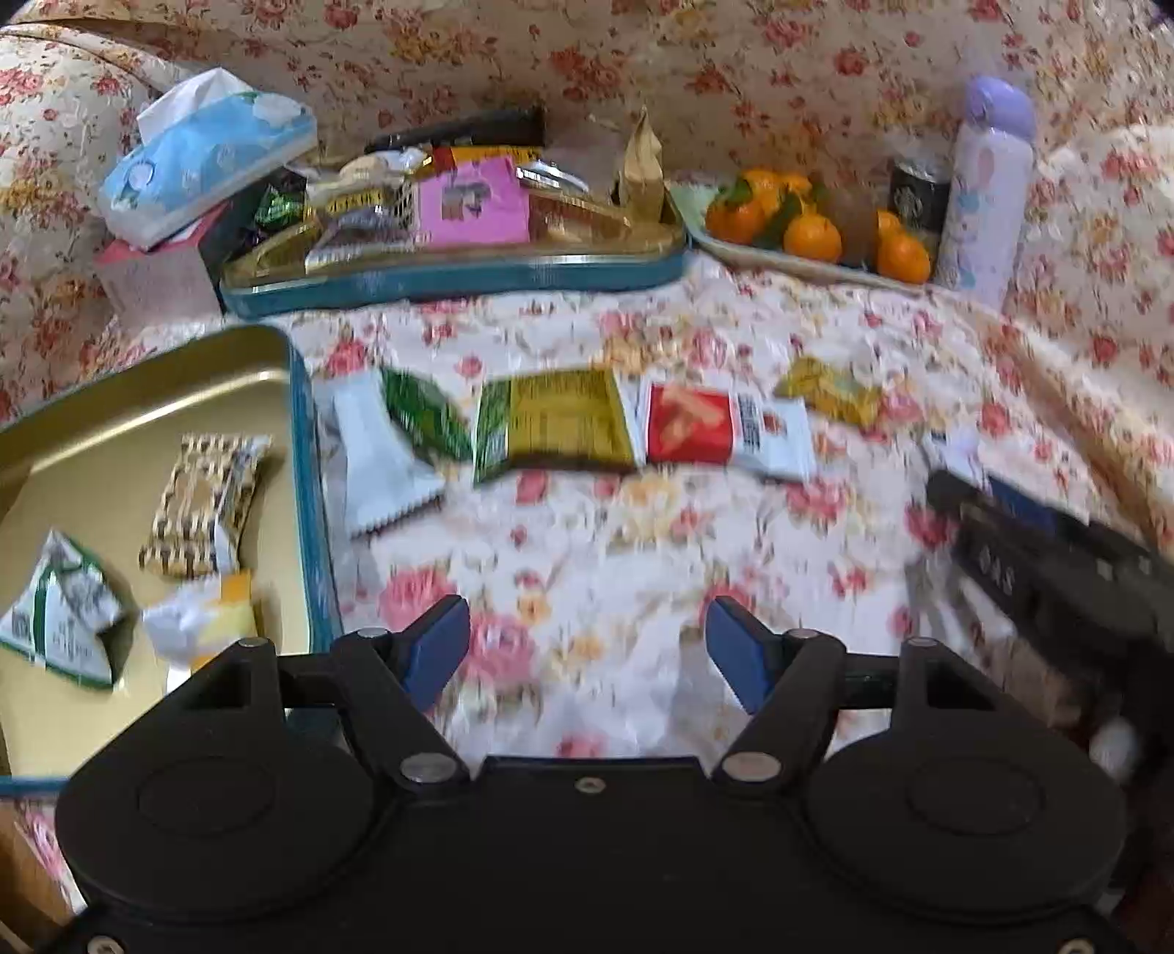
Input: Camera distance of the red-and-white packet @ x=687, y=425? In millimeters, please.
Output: 227
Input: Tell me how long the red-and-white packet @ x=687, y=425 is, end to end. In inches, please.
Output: 3.0
